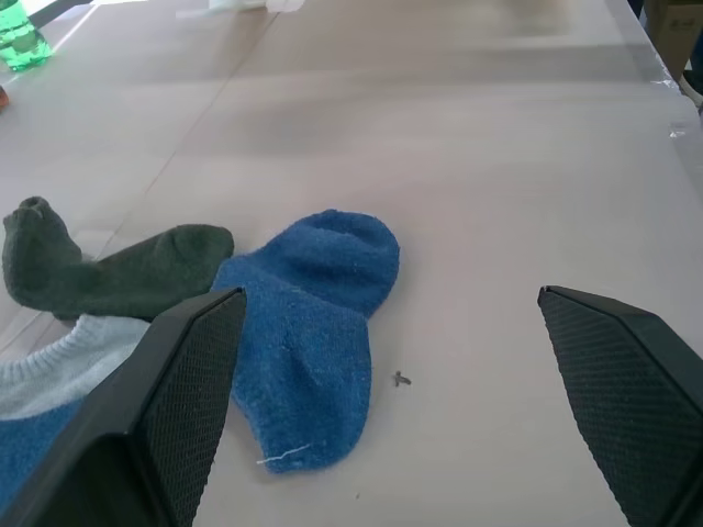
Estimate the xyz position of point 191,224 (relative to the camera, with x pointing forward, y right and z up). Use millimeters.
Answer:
(270, -103, 26)

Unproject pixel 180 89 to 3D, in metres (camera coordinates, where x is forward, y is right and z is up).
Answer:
(0.434, -0.177, 0.180)

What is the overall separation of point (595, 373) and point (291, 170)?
26.8 cm

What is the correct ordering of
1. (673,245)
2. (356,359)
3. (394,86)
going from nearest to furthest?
(356,359)
(673,245)
(394,86)

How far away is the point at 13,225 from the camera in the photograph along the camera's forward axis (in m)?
0.243

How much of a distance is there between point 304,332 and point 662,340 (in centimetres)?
14.2

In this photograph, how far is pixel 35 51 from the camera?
1.783 feet

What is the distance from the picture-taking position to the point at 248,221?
286 millimetres

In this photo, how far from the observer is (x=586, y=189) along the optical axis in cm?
25.6

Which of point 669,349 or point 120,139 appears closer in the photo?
point 669,349

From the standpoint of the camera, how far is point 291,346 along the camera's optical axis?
18.9 centimetres

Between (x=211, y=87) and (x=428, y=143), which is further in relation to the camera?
(x=211, y=87)

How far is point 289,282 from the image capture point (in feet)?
0.752

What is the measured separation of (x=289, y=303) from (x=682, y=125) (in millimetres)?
284

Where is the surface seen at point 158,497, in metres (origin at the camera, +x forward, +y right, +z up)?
(0.060, -0.028, -0.033)

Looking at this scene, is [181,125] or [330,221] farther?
[181,125]

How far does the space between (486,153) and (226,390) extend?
0.839ft

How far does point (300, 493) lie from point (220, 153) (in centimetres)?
26.7

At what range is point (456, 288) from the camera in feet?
0.737

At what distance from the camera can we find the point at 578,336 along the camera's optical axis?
0.279 feet

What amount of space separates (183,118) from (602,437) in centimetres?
41.2

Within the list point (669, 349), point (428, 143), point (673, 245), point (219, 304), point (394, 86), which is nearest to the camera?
point (669, 349)

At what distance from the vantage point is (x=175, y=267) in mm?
250
